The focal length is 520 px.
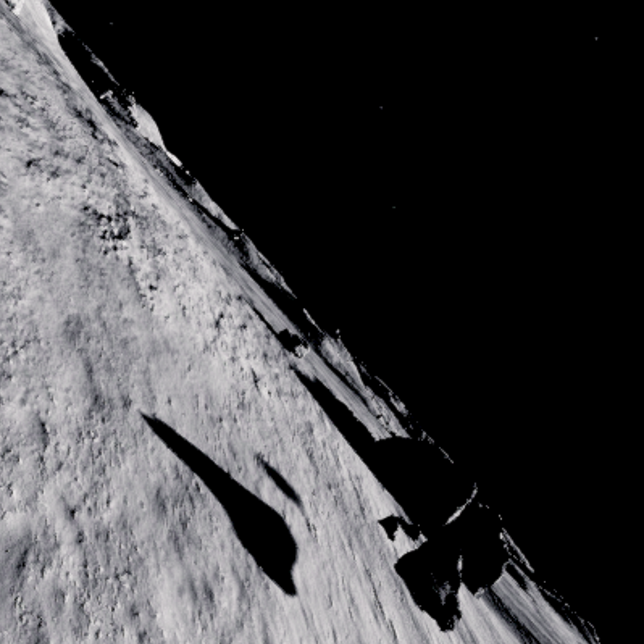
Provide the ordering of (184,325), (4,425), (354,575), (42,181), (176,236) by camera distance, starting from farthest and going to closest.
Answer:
(176,236) > (354,575) > (184,325) > (42,181) > (4,425)

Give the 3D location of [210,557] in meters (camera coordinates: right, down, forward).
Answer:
(-2.34, 4.80, 11.06)

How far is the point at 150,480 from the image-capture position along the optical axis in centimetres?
1071

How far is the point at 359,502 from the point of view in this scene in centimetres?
2994

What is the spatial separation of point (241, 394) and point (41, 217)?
1018 centimetres

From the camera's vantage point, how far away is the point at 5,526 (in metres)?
6.64

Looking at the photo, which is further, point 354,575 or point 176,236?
point 176,236

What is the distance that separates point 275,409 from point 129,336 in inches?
450

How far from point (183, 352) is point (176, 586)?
872 cm

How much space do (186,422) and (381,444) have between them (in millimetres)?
40982

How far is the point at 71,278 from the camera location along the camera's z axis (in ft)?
41.2

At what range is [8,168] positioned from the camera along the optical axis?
12650 millimetres

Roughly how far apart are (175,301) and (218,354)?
9.37 ft

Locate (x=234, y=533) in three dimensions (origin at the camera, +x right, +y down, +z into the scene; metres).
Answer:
(-2.14, 5.01, 12.83)

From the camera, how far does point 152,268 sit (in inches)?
744

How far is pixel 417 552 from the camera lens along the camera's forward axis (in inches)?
769

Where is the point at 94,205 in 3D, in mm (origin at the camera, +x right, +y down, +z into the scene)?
(-7669, -3932, 16851)

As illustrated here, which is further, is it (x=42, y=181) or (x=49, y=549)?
(x=42, y=181)

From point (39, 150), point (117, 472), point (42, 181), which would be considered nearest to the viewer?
point (117, 472)

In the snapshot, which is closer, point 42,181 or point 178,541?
point 178,541

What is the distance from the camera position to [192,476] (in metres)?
12.5

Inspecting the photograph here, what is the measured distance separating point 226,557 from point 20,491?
5.69 m

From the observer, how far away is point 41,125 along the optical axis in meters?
16.4
